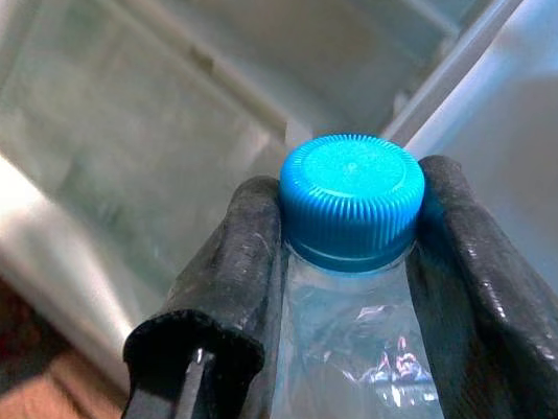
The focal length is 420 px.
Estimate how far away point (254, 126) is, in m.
0.404
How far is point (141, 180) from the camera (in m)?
0.447
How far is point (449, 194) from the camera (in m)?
0.079
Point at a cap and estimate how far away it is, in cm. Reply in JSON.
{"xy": [351, 194], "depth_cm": 7.8}
